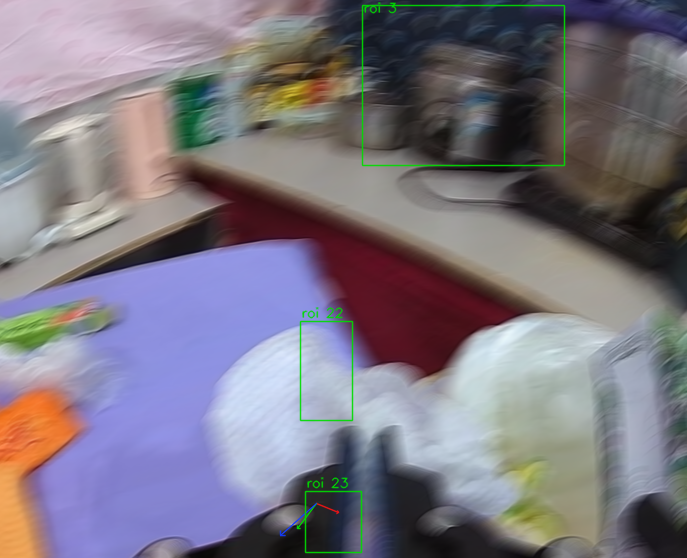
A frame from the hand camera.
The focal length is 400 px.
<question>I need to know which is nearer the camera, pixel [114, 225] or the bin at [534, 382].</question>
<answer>the bin at [534, 382]</answer>
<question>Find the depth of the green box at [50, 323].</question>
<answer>37.4 centimetres</answer>
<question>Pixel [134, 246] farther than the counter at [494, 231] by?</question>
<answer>9.8 centimetres</answer>
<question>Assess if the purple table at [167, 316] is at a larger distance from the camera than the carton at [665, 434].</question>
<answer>yes</answer>
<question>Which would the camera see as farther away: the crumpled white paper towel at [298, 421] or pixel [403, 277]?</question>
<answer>pixel [403, 277]</answer>
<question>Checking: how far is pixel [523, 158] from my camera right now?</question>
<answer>92.9 centimetres</answer>
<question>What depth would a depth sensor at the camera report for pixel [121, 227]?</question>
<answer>70.5 centimetres</answer>
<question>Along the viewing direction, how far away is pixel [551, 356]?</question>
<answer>38.6 centimetres</answer>
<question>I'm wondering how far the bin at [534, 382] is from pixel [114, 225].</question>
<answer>77.4 centimetres</answer>
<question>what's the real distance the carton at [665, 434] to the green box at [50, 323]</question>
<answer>53.7 centimetres</answer>
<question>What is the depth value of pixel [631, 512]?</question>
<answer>9.8 centimetres</answer>
